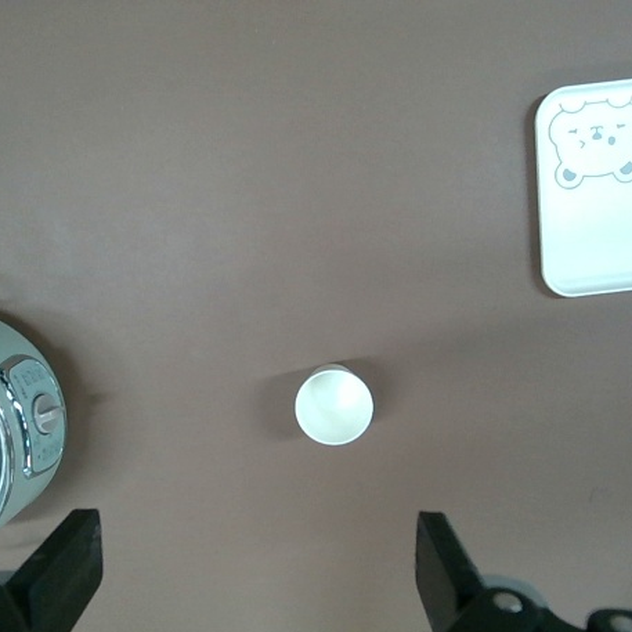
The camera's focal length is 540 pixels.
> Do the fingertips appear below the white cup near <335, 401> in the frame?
Yes.
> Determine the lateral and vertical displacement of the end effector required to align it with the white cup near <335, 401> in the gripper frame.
Right: 6 cm and down: 4 cm.
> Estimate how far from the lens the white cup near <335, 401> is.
About 56 cm.
